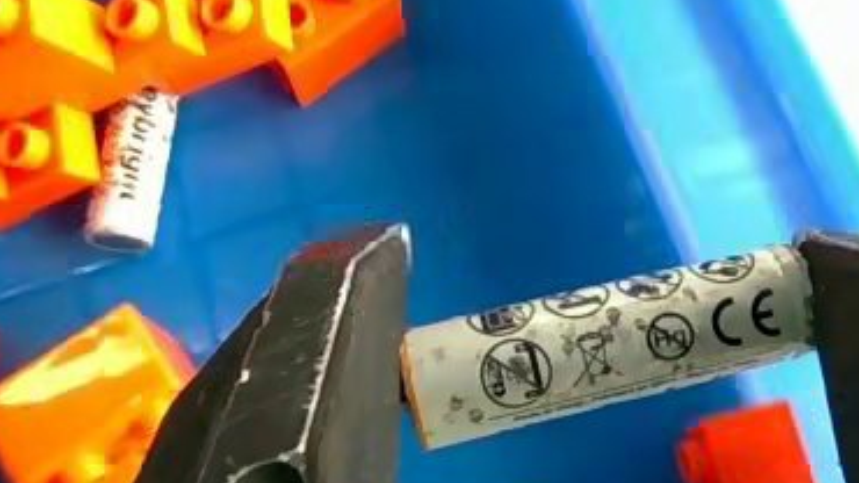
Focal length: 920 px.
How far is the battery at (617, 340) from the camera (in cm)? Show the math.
True span ≈ 4.7 cm
Edges: (407, 393), (808, 293)
Span in pixels = √((808 − 407)² + (393 − 293)²) = 413 px
Distance from the camera = focal length × true span ÷ span in pixels = 920 × 4.7 ÷ 413 = 10.5 cm
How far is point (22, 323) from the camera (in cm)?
18.4
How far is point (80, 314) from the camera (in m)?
0.186
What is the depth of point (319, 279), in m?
0.086
